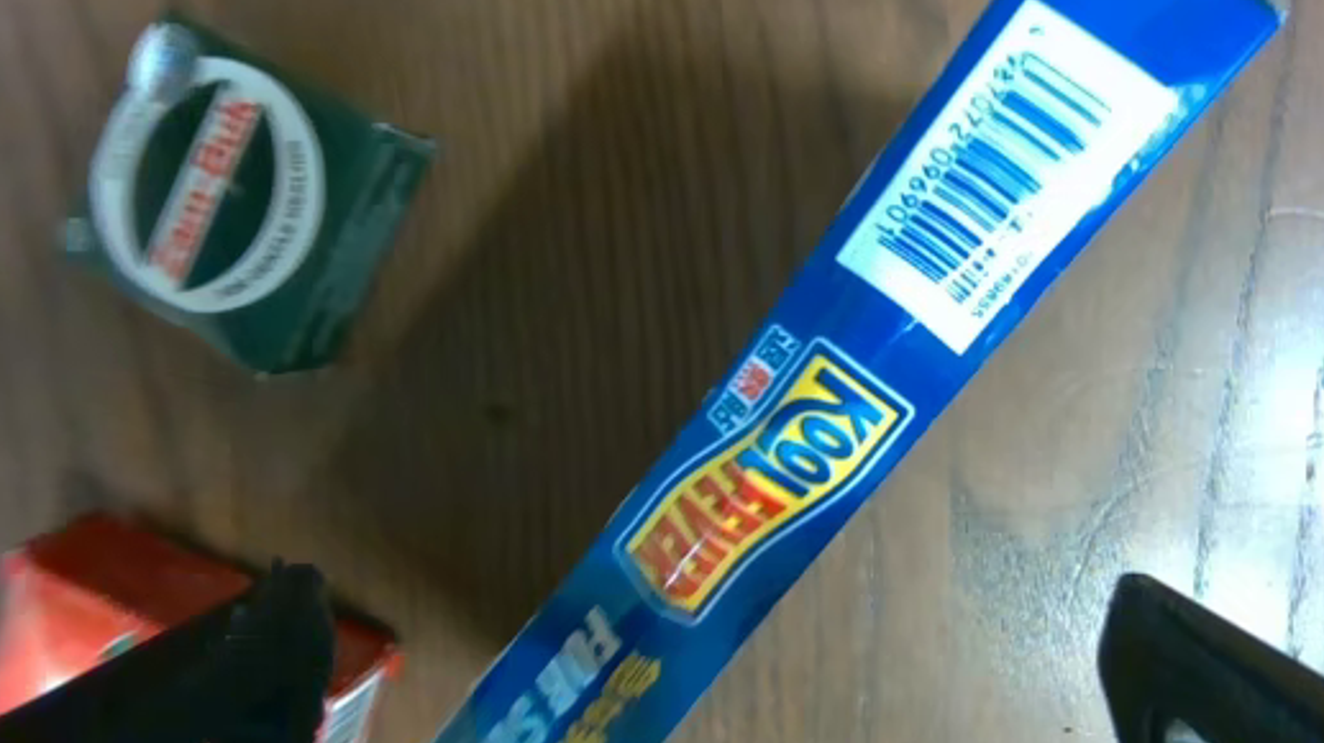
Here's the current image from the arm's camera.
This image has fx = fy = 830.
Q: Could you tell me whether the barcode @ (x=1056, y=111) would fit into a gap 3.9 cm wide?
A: yes
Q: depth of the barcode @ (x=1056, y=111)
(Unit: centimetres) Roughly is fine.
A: 9 cm
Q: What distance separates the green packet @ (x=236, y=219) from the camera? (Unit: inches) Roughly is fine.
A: 7 in
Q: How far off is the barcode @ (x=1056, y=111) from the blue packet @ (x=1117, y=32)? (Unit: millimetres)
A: 10 mm
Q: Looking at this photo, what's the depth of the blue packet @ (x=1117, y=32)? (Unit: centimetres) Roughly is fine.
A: 8 cm
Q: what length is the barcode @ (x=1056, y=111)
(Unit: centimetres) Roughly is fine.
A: 3 cm
